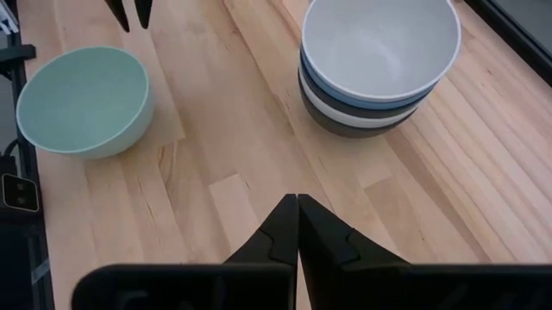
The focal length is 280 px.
depth to pixel [102, 125] (cm) = 38.0
depth to pixel [506, 102] (cm) = 40.8
depth to pixel [373, 16] (cm) = 31.3
